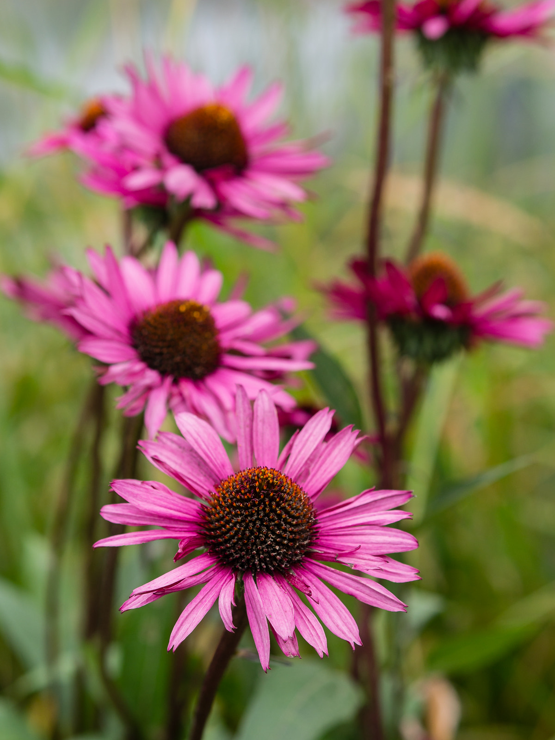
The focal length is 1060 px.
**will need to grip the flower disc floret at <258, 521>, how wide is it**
3cm

